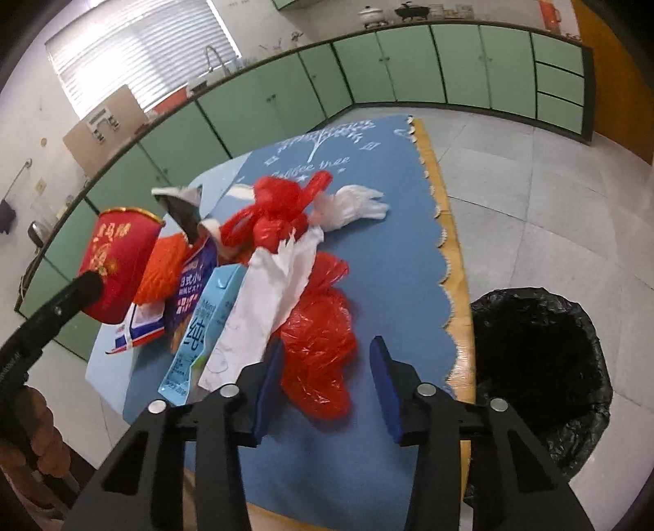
Prompt: Looking at this photo, what's the depth of point column 272, row 277, in inches? Number only.
Response: 5.6

Prompt: Are the camera and point column 407, row 149 less than 30 inches apart? Answer yes or no.
Response: yes

Prompt: Compute the depth of point column 377, row 205 in camera coordinates. I need it in inches. Number only.
Response: 8.6

Prompt: which one is more distant point column 137, row 297 or point column 317, row 325
Response: point column 137, row 297

Prompt: Estimate the distance from the camera to point column 215, row 462. I need it in inches. Number only.
Response: 1.8

Prompt: What's the camera's distance to point column 231, row 395, in inches? Number only.
Response: 2.8

Prompt: how far is it point column 407, row 149 to point column 377, row 205
I need it in inches. Number only.
Response: 5.6

